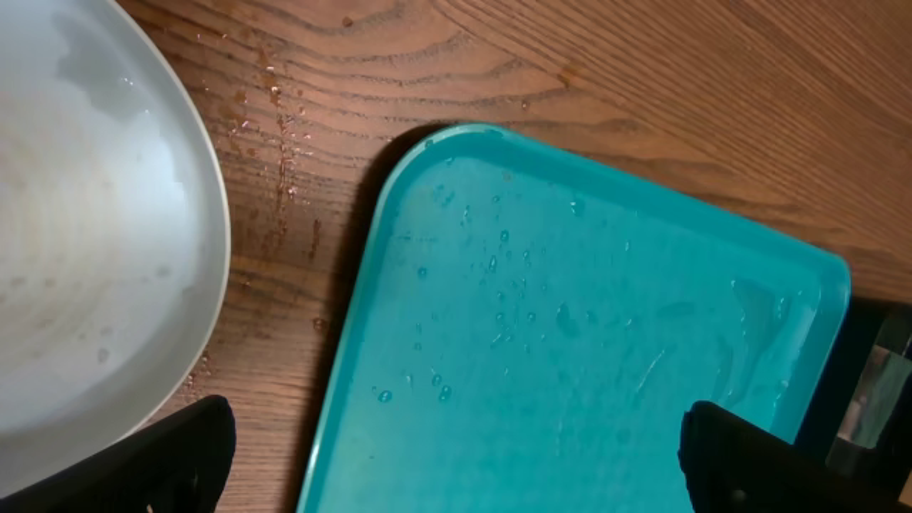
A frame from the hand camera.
For the tray at pixel column 574, row 301, what's the left/right correction for the gripper?
[A] 69 mm left
[B] 69 mm right
=> B
What advance is still needed to bring the fingertips level with the tray at pixel column 574, row 301?
[A] 275 mm
[B] 163 mm
=> B
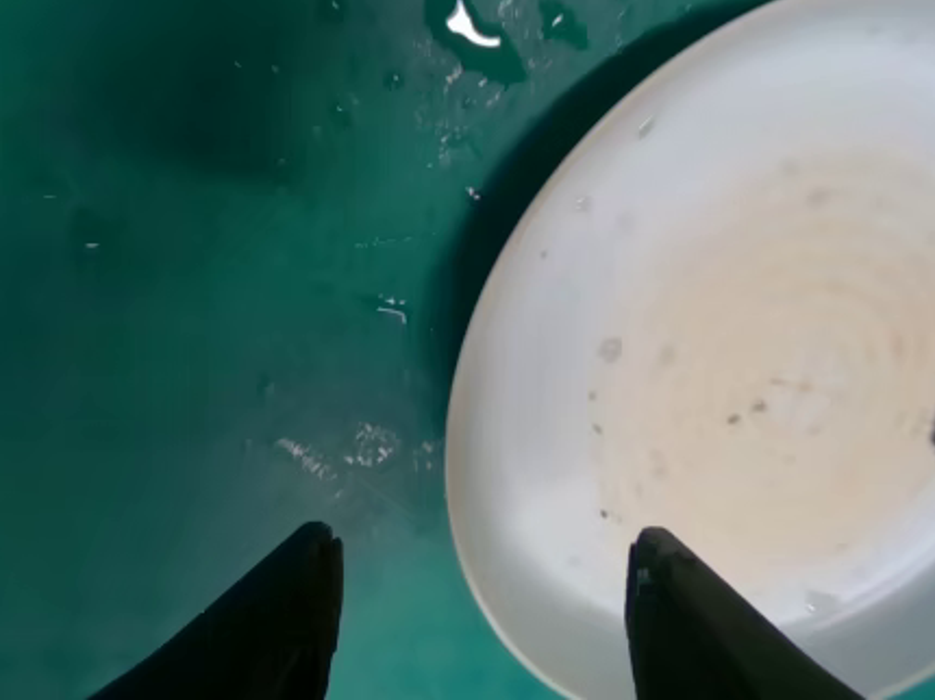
For the plate at pixel column 914, row 122, what's the left/right correction for the gripper?
[A] 99 mm left
[B] 99 mm right
=> B
What advance is still needed to bring the fingertips level with the plate at pixel column 914, row 122?
[A] 94 mm
[B] 169 mm
[C] 29 mm
[D] 52 mm
=> A
